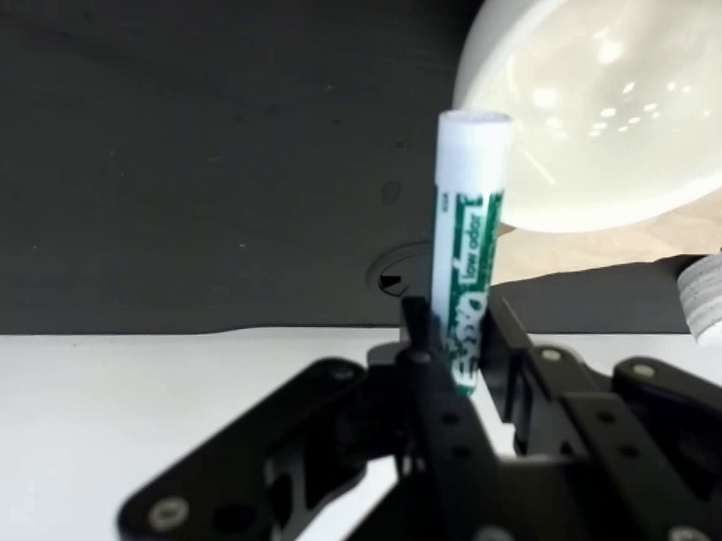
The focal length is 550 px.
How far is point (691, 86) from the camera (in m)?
0.225
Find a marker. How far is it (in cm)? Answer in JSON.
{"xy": [475, 132], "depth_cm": 12.6}
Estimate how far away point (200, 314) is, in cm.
38.9
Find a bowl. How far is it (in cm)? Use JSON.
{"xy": [656, 91], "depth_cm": 23.4}
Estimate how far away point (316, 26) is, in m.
0.212
